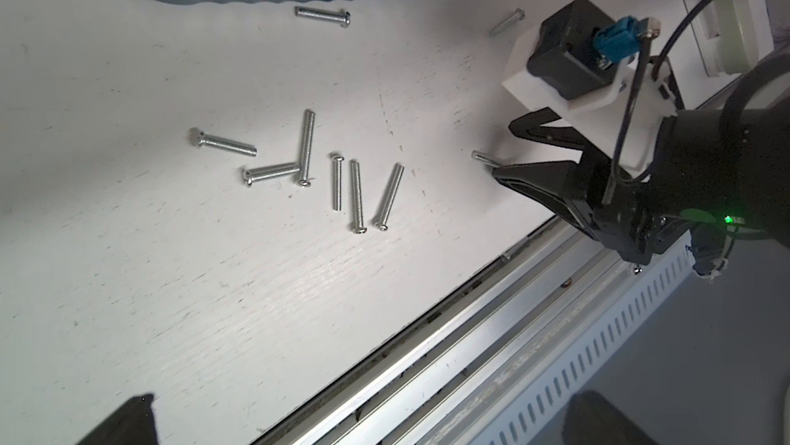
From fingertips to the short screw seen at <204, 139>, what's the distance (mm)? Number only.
175

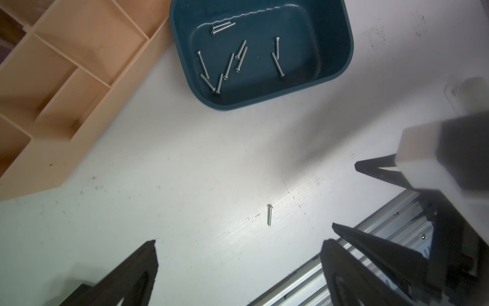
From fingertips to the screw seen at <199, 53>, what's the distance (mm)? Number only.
277

